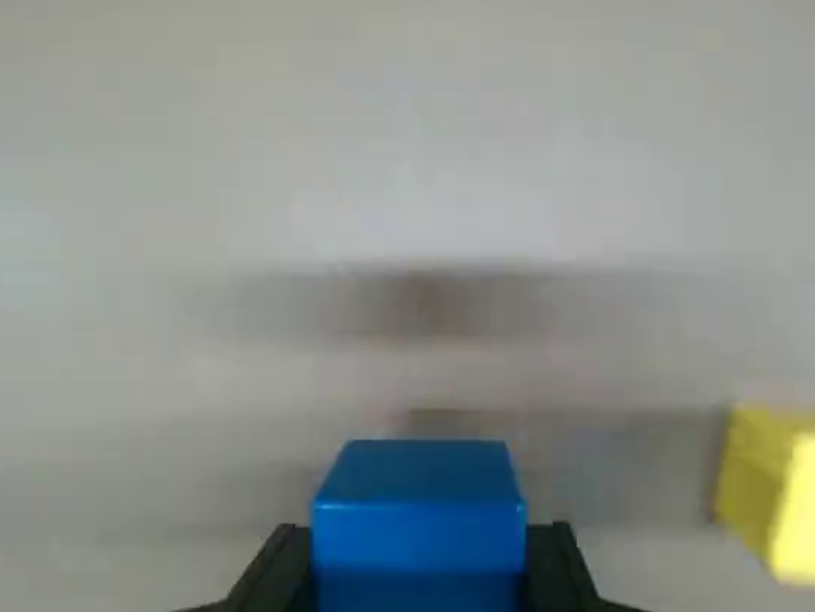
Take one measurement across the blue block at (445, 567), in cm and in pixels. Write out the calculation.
Real size ≈ 4.3 cm
Opposite edges: (313, 567), (523, 567)
Size in the image = 523 - 313 = 210 px
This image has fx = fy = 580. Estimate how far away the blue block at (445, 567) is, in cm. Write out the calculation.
Distance = focal length × real size / size in the image = 580 × 4.3 / 210 = 11.9 cm
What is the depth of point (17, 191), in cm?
21.9
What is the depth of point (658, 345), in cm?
23.5
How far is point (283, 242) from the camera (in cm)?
22.5
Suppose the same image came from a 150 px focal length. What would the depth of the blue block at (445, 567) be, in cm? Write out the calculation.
Distance = focal length × real size / size in the image = 150 × 4.3 / 210 = 3.1 cm
